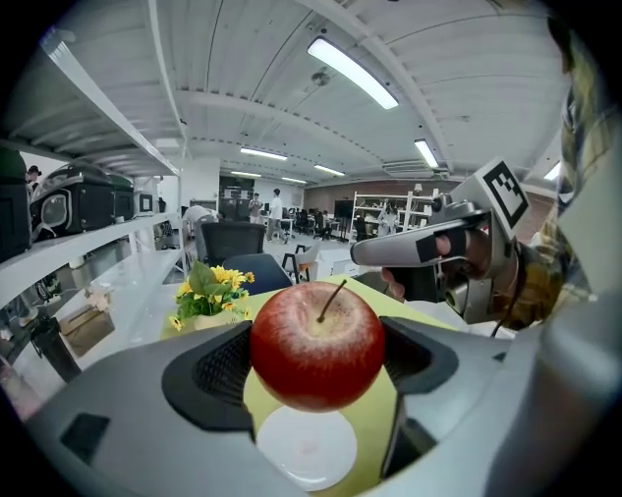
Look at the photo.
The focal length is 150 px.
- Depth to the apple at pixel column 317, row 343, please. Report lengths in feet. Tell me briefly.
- Estimated at 0.2 ft.
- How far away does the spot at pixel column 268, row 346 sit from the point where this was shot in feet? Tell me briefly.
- Looks like 0.2 ft.
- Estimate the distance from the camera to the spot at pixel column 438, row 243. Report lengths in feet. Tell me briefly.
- Approximately 0.3 ft.
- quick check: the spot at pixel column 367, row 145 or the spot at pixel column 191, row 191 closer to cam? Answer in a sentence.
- The spot at pixel column 367, row 145 is closer to the camera.
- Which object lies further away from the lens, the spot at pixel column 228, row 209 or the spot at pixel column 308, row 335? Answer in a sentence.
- The spot at pixel column 228, row 209 lies farther out.
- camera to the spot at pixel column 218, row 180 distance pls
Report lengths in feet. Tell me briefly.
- Roughly 14.2 ft.
